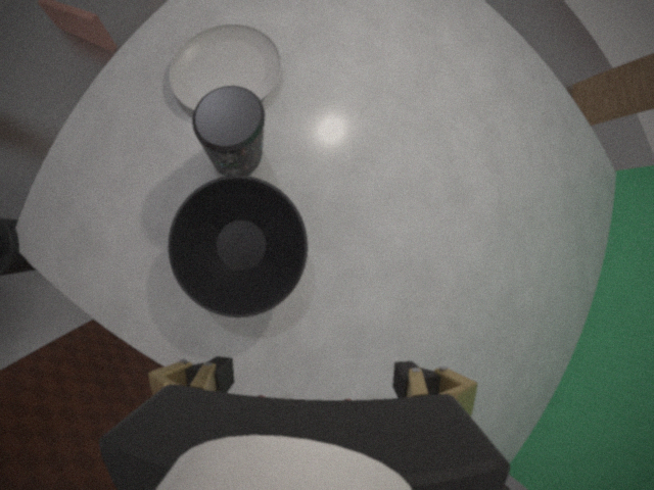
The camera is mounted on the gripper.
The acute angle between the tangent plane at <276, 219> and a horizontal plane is 50 degrees.
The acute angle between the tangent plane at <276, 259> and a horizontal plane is 44 degrees.
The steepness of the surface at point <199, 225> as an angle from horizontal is 52 degrees.
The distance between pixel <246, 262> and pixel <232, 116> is 0.18 metres.
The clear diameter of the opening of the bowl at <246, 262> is 0.14 metres.
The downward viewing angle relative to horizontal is 77 degrees.
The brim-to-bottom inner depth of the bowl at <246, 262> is 0.07 metres.
